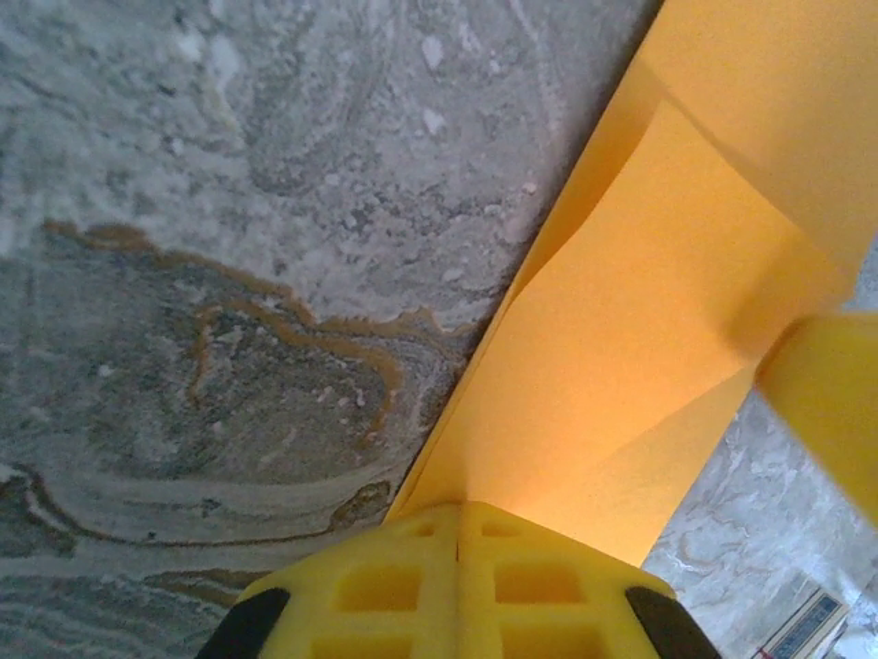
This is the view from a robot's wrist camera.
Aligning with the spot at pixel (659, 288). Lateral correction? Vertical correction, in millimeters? 35 mm right and 38 mm up should do it.
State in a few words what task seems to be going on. Folding or handling orange paper
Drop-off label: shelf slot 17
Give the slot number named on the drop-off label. Slot 17
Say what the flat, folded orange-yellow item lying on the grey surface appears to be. It looks like a folded sheet of paper or an envelope.
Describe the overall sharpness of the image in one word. Soft
